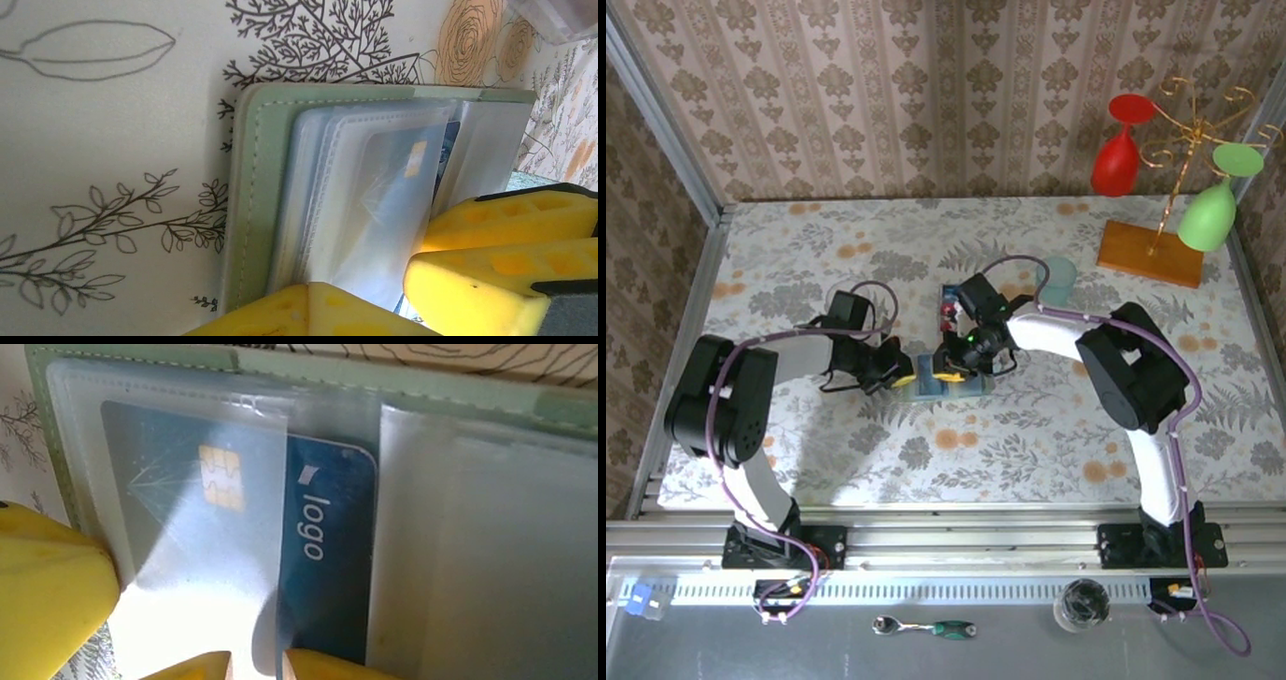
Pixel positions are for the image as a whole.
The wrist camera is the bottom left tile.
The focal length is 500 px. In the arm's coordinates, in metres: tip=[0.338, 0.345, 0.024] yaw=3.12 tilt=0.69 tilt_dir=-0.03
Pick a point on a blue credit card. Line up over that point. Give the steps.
Blue credit card: at (335, 522)
Spot straight below the gripper: (280, 654)
Gap right in the image ≈ 0.011 m
Gap up in the image ≈ 0.034 m
Image right, in the arm's axes = (cos(yaw), sin(yaw)) = (cos(3.12), sin(3.12)) = (-1.000, 0.022)
Image up, in the arm's axes = (-sin(yaw), cos(yaw)) = (-0.022, -1.000)
Move = gap right × image right + gap up × image up = 0.011 × (-1.000, 0.022) + 0.034 × (-0.022, -1.000) = (-0.012, -0.034) m
Goal = tip + move = (0.338, 0.345) + (-0.012, -0.034) = (0.326, 0.311) m
Length of the move = √((-0.012)² + (-0.034)²) = 0.036 m
Already lined up (within 0.02 m)? 0.036 ≥ 0.02, so no
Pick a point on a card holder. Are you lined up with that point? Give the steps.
Card holder: at (457, 380)
Spot straight below the gripper: (280, 654)
Gap right in the image ≈ 0.025 m
Gap up in the image ≈ 0.058 m
Image right, in the arm's axes = (cos(yaw), sin(yaw)) = (cos(3.12), sin(3.12)) = (-1.000, 0.022)
Image up, in the arm's axes = (-sin(yaw), cos(yaw)) = (-0.022, -1.000)
Move = gap right × image right + gap up × image up = 0.025 × (-1.000, 0.022) + 0.058 × (-0.022, -1.000) = (-0.026, -0.057) m
Goal = tip + move = (0.338, 0.345) + (-0.026, -0.057) = (0.312, 0.288) m
Length of the move = √((-0.026)² + (-0.057)²) = 0.063 m
Lined up (within 0.02 m)? 0.063 ≥ 0.02, so no
